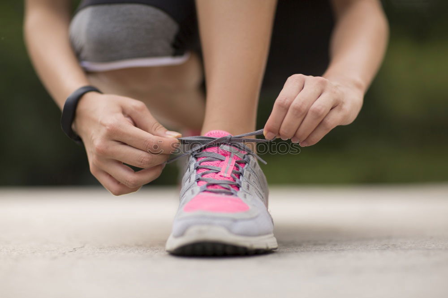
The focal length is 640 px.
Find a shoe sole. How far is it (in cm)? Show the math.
Position in the image: (218, 242)
Edge pixels: (166, 241), (277, 243)
Size in pixels = √((277 - 166)² + (243 - 241)²) = 111 px
Real size ≈ 9.6 cm
Depth = focal length × real size / size in pixels = 640 × 9.6 / 111 = 55.4 cm
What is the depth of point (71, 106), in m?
0.685
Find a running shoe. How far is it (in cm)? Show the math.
Position in the image: (222, 200)
Edge pixels: (221, 254), (223, 131)
Size in pixels = √((223 - 221)² + (254 - 131)²) = 123 px
Real size ≈ 11.3 cm
Depth = focal length × real size / size in pixels = 640 × 11.3 / 123 = 58.8 cm
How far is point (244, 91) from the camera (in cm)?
65.8
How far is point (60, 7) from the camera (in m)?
0.841
